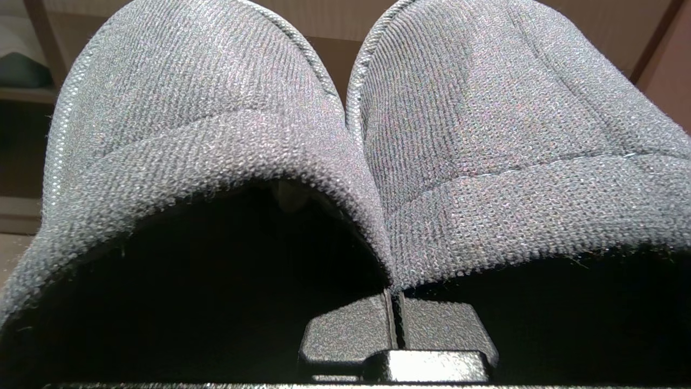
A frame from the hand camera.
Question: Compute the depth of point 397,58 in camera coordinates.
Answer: That's 12.4 centimeters.

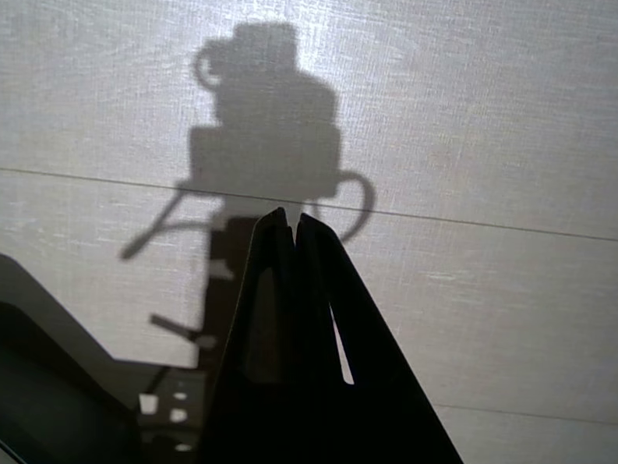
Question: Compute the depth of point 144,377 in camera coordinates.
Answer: That's 48.6 centimeters.

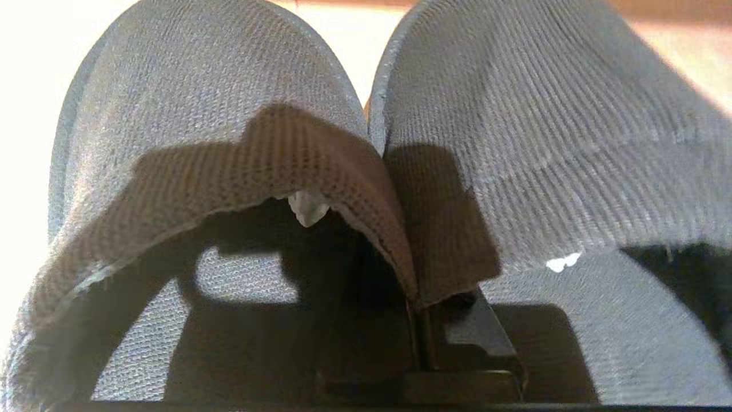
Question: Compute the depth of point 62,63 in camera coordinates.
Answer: That's 21.9 centimeters.

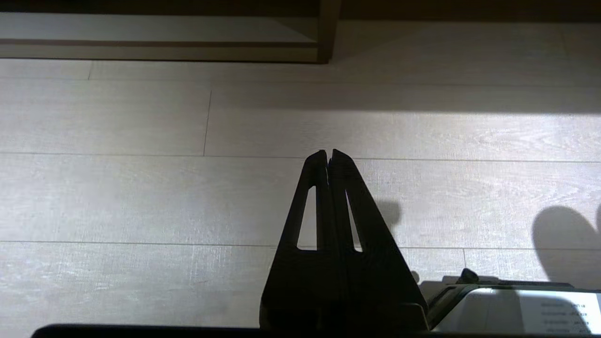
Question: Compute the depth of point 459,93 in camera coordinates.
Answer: That's 73.8 centimeters.

